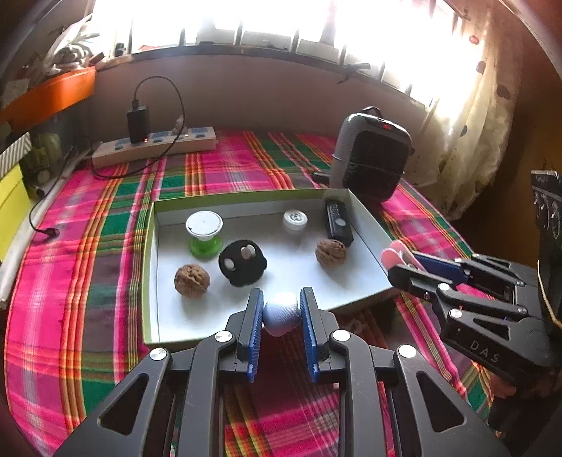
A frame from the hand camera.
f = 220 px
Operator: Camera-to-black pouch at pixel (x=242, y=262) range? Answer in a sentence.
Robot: The range from the camera to the black pouch at pixel (x=242, y=262) is 0.185 meters.
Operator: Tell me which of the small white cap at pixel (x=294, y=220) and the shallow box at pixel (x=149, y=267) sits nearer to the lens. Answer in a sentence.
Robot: For the small white cap at pixel (x=294, y=220) versus the shallow box at pixel (x=149, y=267), closer to the camera is the shallow box.
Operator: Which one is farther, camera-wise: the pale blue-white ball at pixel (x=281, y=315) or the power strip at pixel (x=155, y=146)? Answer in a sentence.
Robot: Depth comparison of the pale blue-white ball at pixel (x=281, y=315) and the power strip at pixel (x=155, y=146): the farther is the power strip.
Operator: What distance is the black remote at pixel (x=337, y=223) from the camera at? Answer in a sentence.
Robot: The black remote at pixel (x=337, y=223) appears at a camera distance of 0.238 meters.
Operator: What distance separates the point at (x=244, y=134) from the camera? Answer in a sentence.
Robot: By my estimate, the point at (x=244, y=134) is 0.462 meters from the camera.
